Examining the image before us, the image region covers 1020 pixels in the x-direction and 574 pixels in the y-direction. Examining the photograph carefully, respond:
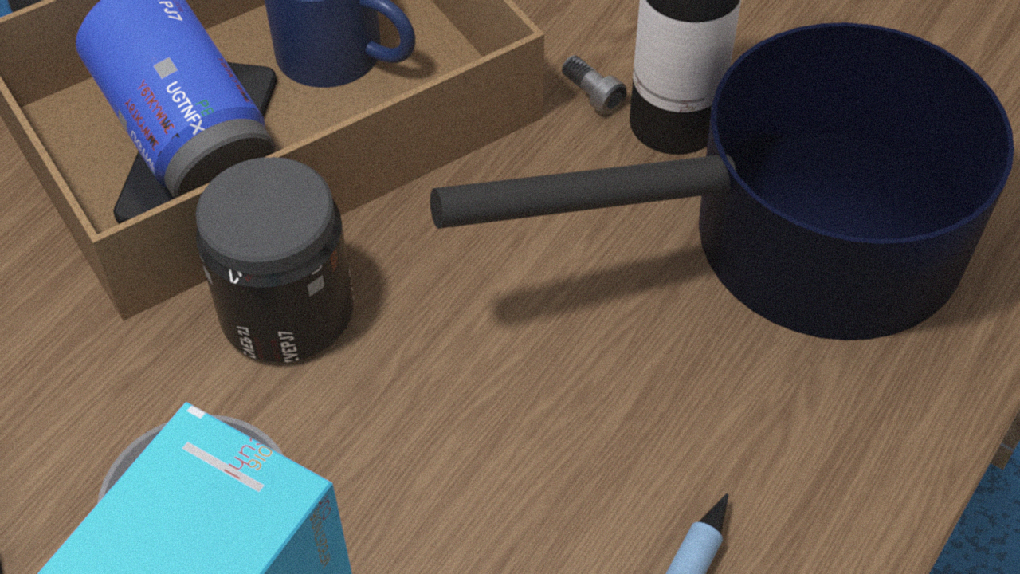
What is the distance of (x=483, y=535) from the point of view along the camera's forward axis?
76.6cm

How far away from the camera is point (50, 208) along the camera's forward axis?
0.90 m

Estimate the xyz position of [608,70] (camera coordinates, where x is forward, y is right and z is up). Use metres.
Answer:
(0.973, 0.067, 0.147)

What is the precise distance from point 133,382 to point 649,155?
1.158ft

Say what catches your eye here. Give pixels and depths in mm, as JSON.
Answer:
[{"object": "bolt", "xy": [595, 85], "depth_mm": 939}]

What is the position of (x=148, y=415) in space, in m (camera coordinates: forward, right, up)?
(0.812, -0.205, -0.073)

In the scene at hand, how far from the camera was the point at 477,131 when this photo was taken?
0.92 meters

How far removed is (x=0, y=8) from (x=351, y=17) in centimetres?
122.6

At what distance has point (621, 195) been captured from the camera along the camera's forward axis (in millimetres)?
777

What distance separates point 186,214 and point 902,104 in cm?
44.2

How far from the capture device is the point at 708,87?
34.75 inches

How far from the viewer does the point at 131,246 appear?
810mm

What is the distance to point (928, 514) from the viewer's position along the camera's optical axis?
77.2 centimetres

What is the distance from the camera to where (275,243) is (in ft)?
2.49

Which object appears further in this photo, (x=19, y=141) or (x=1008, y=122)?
(x=19, y=141)

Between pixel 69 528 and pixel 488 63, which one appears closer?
pixel 69 528

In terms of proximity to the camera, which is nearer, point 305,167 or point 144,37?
point 305,167

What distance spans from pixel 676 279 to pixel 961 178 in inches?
7.38
